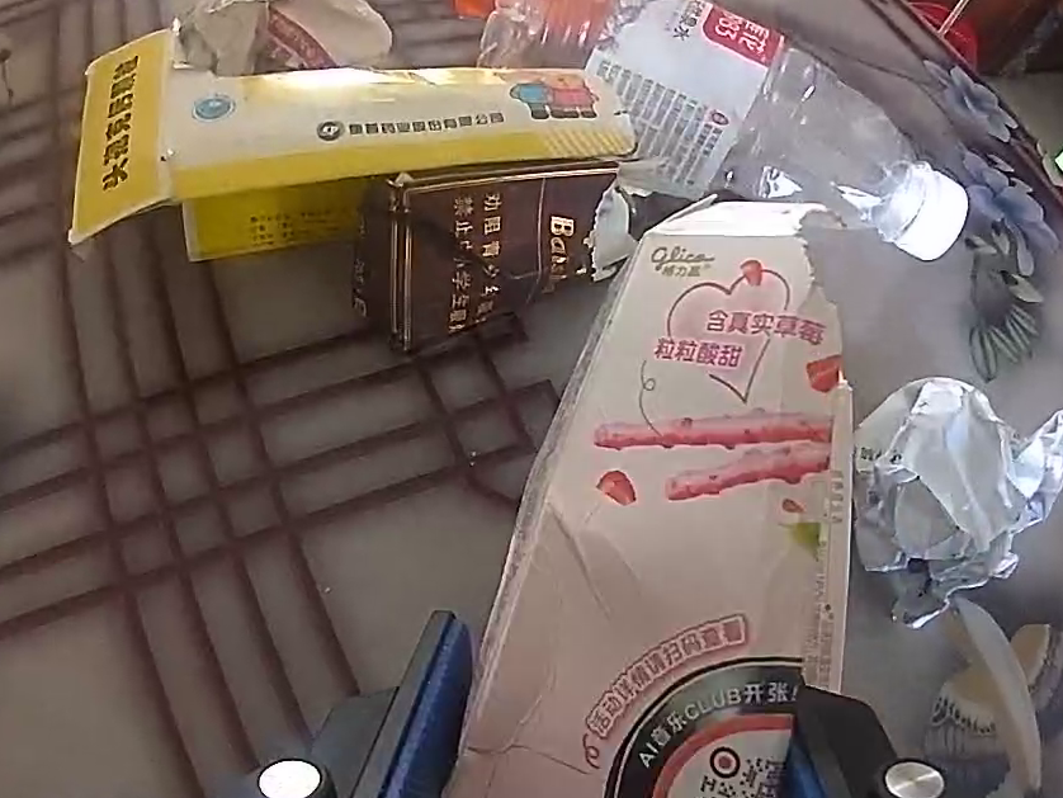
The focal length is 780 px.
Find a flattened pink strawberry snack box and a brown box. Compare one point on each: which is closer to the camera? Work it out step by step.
Flattened pink strawberry snack box: at (680, 605), depth: about 9.1 cm
Brown box: at (464, 263), depth: about 18.7 cm
Comparison: 9.1 < 18.7
Closer to the camera: flattened pink strawberry snack box
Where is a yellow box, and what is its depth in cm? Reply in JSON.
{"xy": [350, 136], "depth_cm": 16.5}
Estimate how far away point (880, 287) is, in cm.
27.5
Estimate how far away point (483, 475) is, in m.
0.20
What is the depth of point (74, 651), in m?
0.14
